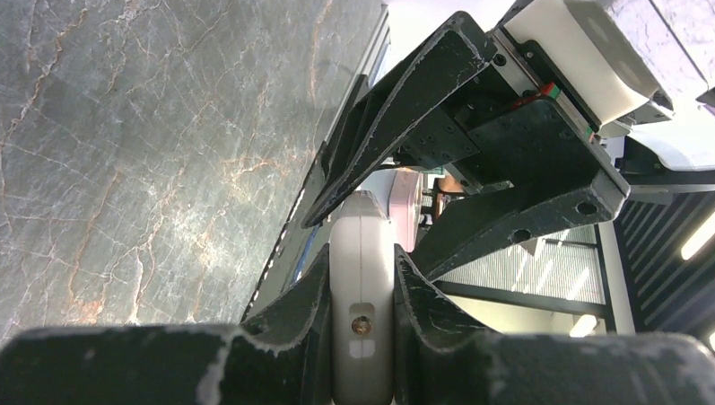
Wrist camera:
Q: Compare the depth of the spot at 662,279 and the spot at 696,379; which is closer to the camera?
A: spot at 696,379
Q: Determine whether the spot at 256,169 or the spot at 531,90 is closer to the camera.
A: spot at 531,90
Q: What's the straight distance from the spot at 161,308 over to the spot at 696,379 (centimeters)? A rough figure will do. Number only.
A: 25
